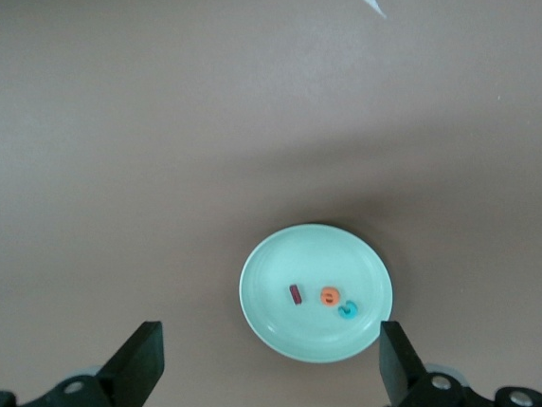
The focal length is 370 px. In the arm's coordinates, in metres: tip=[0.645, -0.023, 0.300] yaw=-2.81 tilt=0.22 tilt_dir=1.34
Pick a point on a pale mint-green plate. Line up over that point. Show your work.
Pale mint-green plate: at (308, 256)
Where the gripper would land: (316, 172)
Offset right in the image ≈ -0.011 m
Offset up in the image ≈ -0.112 m
Image right, in the arm's axes = (cos(yaw), sin(yaw)) = (cos(-2.81), sin(-2.81)) = (-0.946, -0.326)
Image up, in the arm's axes = (-sin(yaw), cos(yaw)) = (0.326, -0.946)
Move = offset right × image right + offset up × image up = -0.011 × (-0.946, -0.326) + (-0.112) × (0.326, -0.946) = (-0.026, 0.110) m
Goal = tip + move = (0.645, -0.023) + (-0.026, 0.110) = (0.619, 0.087) m
Length of the move = √((-0.026)² + 0.110²) = 0.113 m
Lined up before moving (within 0.02 m)? 0.113 ≥ 0.02, so no
